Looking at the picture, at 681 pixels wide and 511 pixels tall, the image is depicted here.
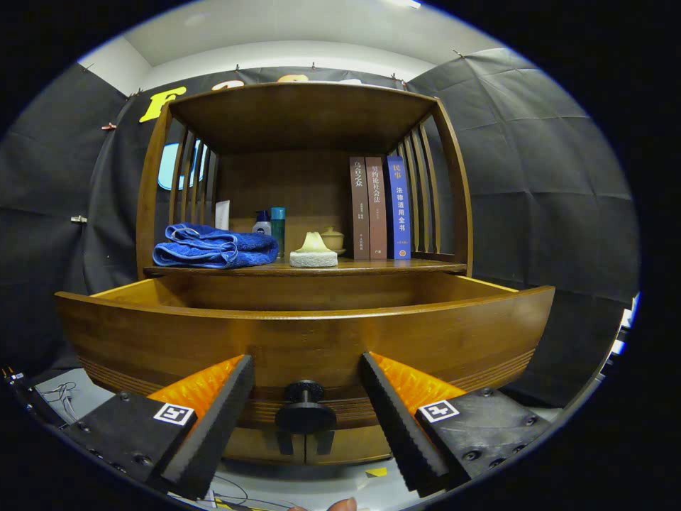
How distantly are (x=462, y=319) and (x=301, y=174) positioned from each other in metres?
0.627

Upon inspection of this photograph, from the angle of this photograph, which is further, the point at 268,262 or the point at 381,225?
the point at 381,225

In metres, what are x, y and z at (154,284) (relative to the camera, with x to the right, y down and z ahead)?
(-0.265, 0.047, 0.255)

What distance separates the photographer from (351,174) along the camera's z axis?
50.9cm

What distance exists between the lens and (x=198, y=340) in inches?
4.80

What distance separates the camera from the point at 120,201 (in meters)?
0.761

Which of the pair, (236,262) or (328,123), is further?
(328,123)

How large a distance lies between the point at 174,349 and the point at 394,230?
473 mm

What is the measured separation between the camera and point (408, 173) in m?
0.557

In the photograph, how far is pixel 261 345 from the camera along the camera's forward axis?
0.425 ft

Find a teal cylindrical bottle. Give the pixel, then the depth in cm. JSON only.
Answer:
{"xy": [278, 221], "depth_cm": 56.0}

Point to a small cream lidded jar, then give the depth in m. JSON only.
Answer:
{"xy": [332, 238], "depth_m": 0.569}

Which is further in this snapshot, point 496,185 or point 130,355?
point 496,185

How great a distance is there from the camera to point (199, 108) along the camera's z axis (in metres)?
0.320

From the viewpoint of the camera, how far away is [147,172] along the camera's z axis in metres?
0.265

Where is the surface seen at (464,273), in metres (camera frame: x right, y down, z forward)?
(0.207, 0.031, 0.343)

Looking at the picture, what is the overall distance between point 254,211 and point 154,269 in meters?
0.390

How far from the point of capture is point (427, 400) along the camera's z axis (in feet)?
0.256

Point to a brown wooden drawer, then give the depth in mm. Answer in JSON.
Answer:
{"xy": [301, 337], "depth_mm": 134}

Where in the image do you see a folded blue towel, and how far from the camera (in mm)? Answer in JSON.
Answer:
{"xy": [216, 245], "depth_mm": 322}

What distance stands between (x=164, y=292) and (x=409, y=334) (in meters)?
0.338
